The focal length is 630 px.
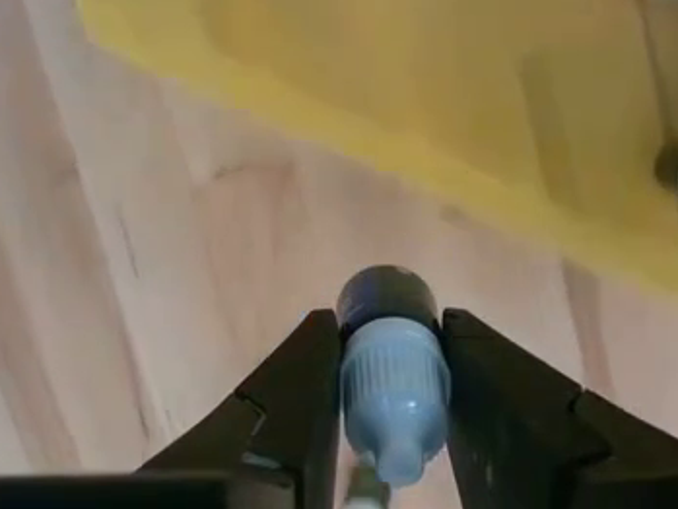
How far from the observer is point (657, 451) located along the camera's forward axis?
63mm

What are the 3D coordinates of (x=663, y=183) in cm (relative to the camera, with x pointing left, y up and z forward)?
(-11.5, 2.5, 22.3)

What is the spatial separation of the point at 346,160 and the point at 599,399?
6.94 inches

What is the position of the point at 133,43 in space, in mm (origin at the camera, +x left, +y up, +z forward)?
(80, 82, 244)

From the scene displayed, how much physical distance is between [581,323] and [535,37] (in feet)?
0.349

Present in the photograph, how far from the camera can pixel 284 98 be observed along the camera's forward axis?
0.783 feet

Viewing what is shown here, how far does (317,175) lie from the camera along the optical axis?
243 mm

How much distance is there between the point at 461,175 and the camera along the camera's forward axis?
0.234 meters

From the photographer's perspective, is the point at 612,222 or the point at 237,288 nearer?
the point at 612,222

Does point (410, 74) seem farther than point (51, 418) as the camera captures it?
No

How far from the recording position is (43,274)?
271 mm

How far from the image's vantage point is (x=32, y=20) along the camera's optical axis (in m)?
0.249

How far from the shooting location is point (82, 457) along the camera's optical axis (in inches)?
11.30

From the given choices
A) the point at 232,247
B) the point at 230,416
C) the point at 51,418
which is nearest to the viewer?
the point at 230,416

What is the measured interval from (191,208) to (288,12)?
85 millimetres

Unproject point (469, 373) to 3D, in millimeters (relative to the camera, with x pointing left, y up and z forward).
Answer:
(-18, -17, 90)

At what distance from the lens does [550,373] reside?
8.2 cm

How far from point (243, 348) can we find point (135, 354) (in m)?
0.049

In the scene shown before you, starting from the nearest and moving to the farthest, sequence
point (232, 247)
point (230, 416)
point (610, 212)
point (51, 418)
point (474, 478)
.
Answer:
point (230, 416)
point (474, 478)
point (610, 212)
point (232, 247)
point (51, 418)

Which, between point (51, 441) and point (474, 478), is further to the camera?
point (51, 441)

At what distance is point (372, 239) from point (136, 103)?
10.7 centimetres

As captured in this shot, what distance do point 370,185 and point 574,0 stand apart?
0.315 feet

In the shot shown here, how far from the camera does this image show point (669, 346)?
0.235 metres
